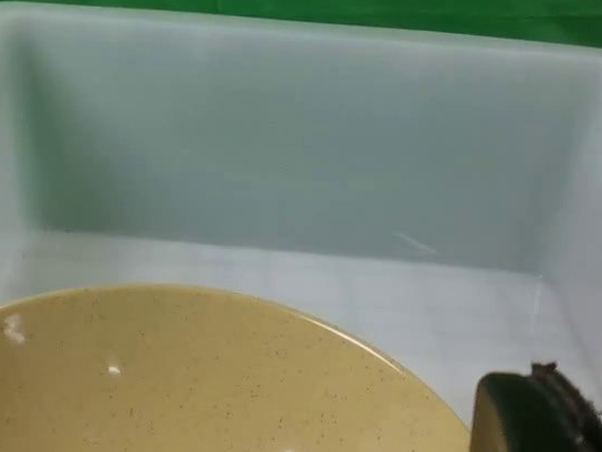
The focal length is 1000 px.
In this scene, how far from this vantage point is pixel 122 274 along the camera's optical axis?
2.017ft

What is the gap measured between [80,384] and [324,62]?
0.929ft

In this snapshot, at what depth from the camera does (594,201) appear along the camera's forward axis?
0.610 meters

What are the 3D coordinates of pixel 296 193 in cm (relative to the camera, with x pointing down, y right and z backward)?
(-2.1, -0.3, -64.3)

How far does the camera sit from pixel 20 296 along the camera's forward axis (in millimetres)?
581

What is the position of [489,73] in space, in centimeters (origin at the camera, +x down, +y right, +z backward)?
(-9.1, 11.2, -60.6)

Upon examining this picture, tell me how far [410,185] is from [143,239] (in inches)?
6.97

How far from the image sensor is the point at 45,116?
60.9cm

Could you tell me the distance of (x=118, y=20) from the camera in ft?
1.922

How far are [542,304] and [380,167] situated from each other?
0.134 metres

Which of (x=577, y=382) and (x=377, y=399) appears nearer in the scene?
(x=377, y=399)

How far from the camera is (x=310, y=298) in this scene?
0.620m

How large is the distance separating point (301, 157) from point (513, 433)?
0.531 m

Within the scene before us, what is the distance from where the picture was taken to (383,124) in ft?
2.037

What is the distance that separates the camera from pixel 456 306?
2.077 feet

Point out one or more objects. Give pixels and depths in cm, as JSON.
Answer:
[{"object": "top bowl", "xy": [118, 448], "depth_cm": 38.8}]

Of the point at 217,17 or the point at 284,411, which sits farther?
the point at 217,17
